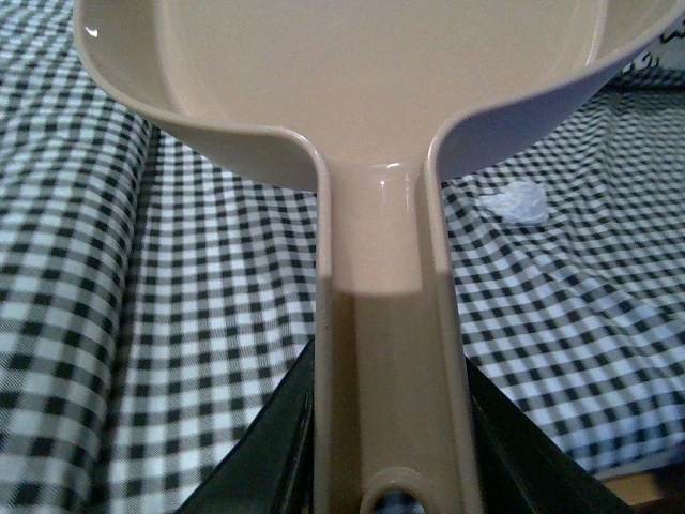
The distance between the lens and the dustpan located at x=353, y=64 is 18.2 cm.
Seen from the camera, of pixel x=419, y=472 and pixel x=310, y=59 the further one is pixel x=310, y=59.
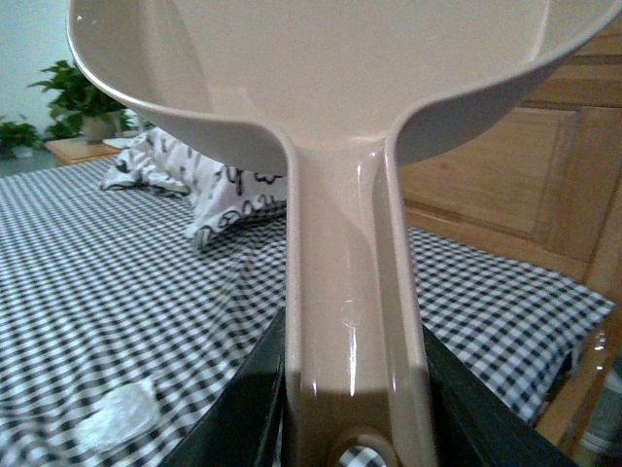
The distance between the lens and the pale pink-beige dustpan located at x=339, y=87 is 18.1 cm.
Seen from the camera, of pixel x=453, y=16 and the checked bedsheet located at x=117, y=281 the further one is the checked bedsheet located at x=117, y=281.
